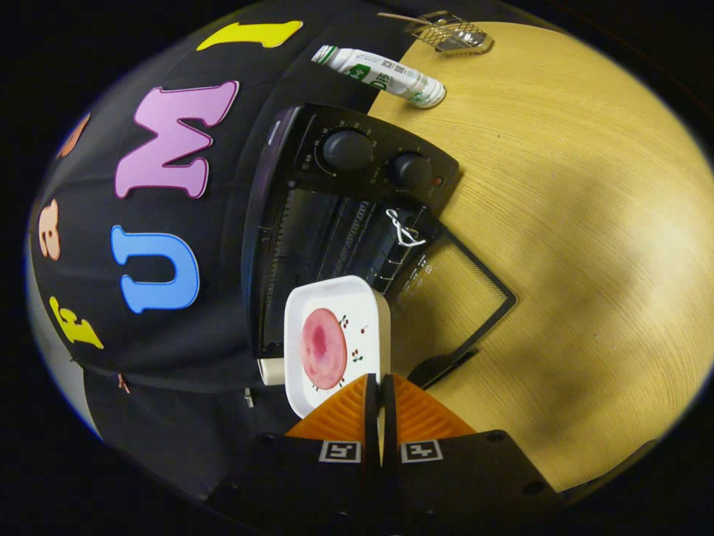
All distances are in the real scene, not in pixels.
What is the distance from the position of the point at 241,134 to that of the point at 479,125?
1.767ft

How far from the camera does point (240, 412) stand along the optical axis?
0.66m

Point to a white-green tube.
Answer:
(381, 74)

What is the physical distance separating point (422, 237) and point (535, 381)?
0.20m

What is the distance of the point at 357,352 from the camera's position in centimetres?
16.9

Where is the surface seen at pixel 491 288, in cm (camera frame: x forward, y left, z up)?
(20.0, -12.4, -2.1)

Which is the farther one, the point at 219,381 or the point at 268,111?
the point at 219,381

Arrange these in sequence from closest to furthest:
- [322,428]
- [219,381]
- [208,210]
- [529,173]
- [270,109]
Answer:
[322,428] → [529,173] → [270,109] → [208,210] → [219,381]

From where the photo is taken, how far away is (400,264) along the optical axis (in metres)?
0.26

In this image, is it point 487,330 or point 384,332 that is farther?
point 487,330

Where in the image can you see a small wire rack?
[451, 33]

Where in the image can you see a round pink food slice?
(323, 349)

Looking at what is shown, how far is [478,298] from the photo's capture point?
0.697ft

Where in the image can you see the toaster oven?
(341, 216)

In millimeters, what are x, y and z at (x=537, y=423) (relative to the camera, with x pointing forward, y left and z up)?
(134, -165, -170)

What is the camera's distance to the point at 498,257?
19.5 cm

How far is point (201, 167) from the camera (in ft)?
1.57

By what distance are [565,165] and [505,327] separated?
0.18 meters

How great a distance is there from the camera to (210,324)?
0.77m

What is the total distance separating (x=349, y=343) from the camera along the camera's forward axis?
17.8 centimetres

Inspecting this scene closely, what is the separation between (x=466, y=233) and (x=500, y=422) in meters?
0.23
